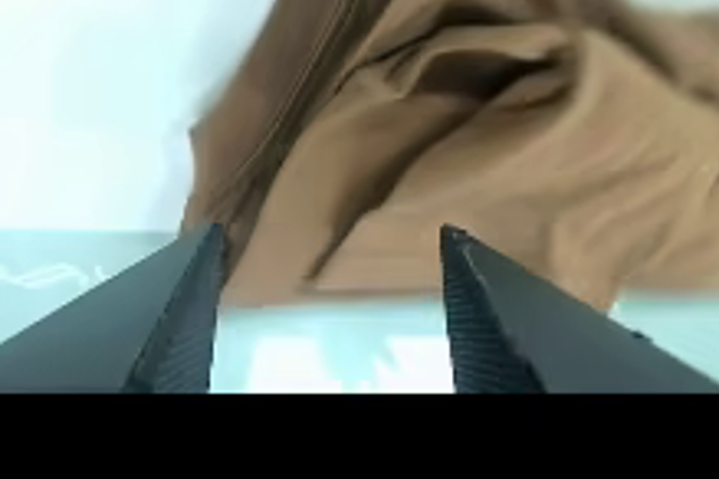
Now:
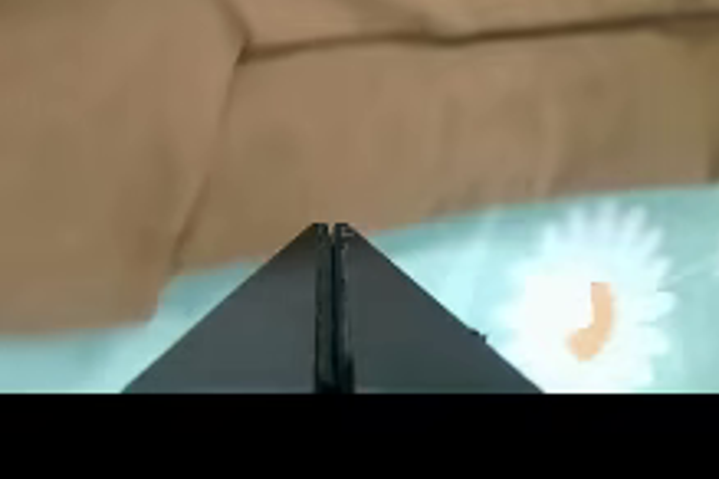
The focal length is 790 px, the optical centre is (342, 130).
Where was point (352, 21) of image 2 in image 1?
out of view
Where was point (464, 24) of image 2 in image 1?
out of view
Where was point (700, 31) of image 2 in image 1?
out of view
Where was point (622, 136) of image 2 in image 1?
out of view
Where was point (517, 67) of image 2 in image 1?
out of view
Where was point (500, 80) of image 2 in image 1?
out of view
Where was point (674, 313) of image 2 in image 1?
out of view
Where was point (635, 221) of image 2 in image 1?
out of view
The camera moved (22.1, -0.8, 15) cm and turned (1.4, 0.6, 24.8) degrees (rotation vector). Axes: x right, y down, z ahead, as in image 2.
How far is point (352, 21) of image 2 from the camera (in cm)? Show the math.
Match in image 1: out of view, so can't triangulate
Depth: about 30.3 cm
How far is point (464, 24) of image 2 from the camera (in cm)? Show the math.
Match in image 1: out of view, so can't triangulate
Depth: about 32.9 cm
